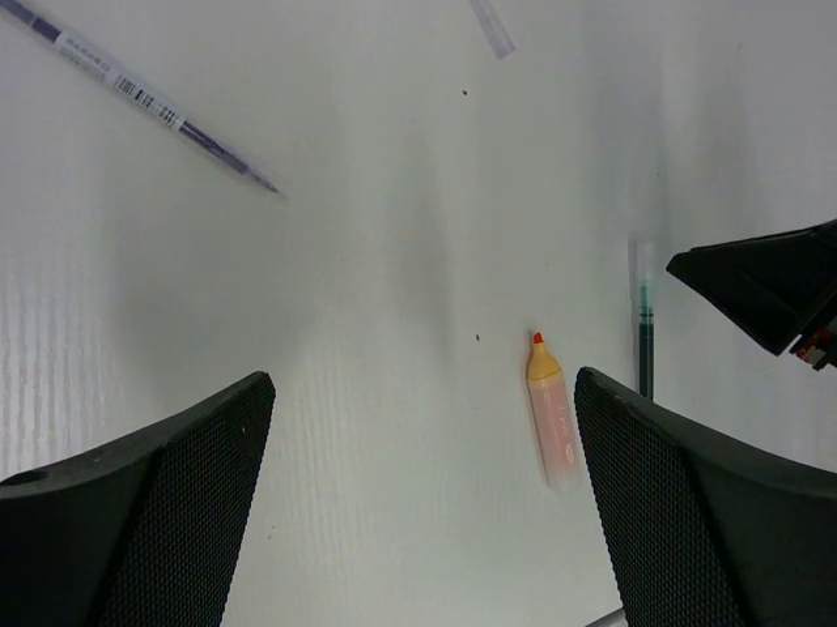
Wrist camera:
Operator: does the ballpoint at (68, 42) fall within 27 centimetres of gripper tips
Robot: Yes.
